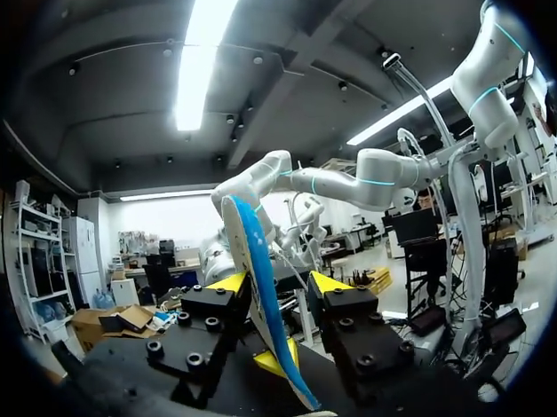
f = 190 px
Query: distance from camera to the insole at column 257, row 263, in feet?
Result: 0.3 ft
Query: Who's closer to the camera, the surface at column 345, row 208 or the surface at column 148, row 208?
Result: the surface at column 148, row 208
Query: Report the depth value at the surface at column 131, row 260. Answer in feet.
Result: 11.5 ft
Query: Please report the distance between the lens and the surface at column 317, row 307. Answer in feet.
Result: 0.3 ft
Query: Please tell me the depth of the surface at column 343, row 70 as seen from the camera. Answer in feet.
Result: 7.4 ft
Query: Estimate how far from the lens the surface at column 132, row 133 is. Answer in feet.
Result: 8.6 ft
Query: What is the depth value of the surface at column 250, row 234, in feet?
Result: 0.4 ft
